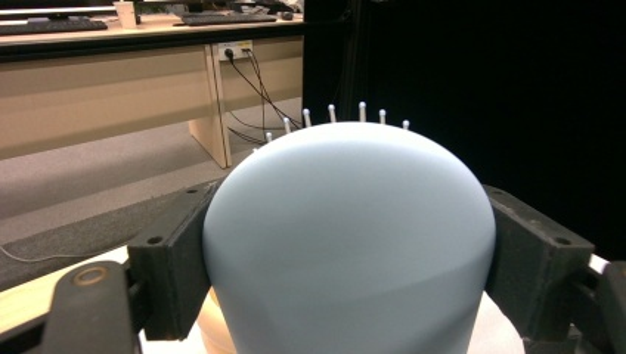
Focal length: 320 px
Query: What's the range from the camera to the spot at (372, 90)?
Result: ~139.8cm
Query: From where this photo was taken, how far away is the spot at (347, 220)?
Result: ~7.3cm
Query: Does the spot at (290, 65) lie beyond 400cm of the camera? True or false?
Result: false
Query: How far from the camera would you say the spot at (544, 158) is?
Result: ~93.1cm
Query: How far does the spot at (310, 292) lie from the point of view of this shot?
Result: ~7.4cm
Query: Find the depth of the spot at (21, 316).
Result: ~34.6cm
Query: Does the spot at (192, 263) fall at a range of less than 20cm from the camera? True or false?
Result: true
Query: How long would a straight line from the spot at (21, 316) to the spot at (290, 65) be?
Result: ~168.2cm
